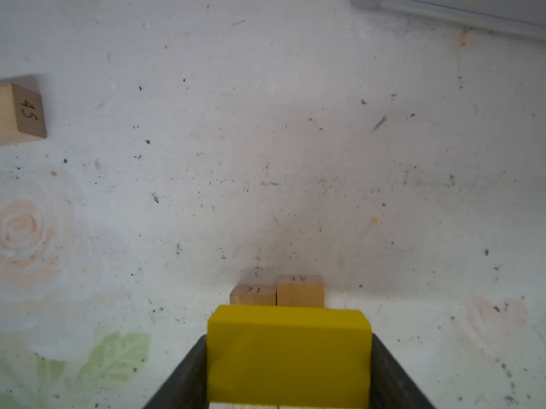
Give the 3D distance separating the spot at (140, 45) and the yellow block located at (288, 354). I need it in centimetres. 16.9 cm
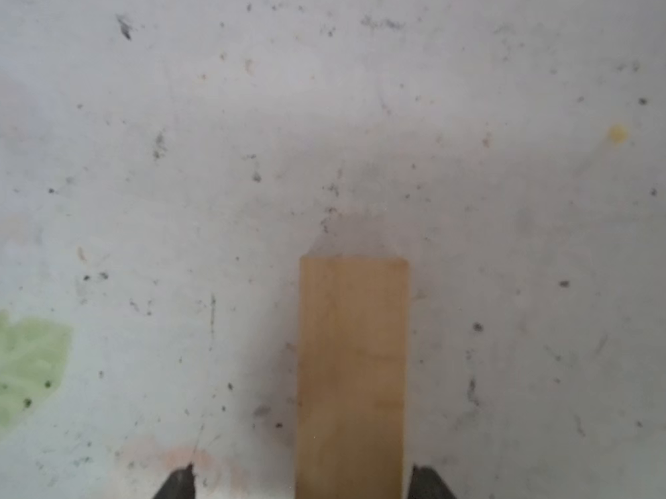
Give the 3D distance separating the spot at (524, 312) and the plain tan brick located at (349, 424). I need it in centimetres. 5.1 cm
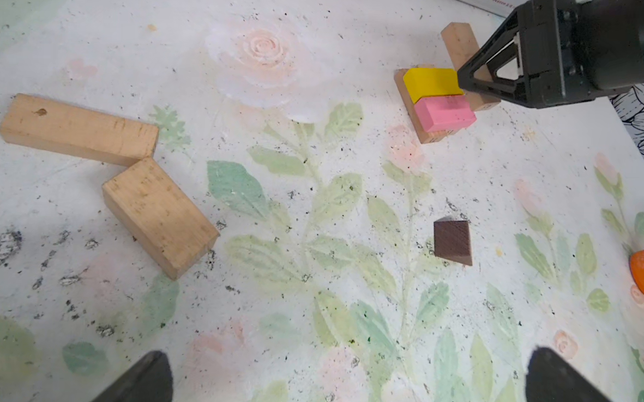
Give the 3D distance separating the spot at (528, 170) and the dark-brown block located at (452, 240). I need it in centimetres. 16.6 cm
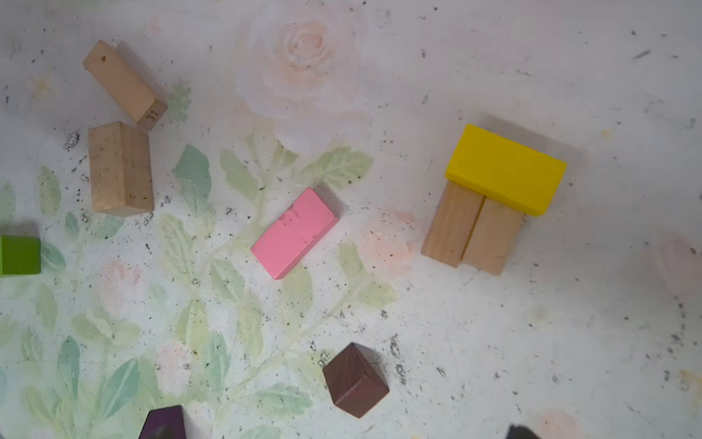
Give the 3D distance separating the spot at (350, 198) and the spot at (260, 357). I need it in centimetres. 12.8 cm
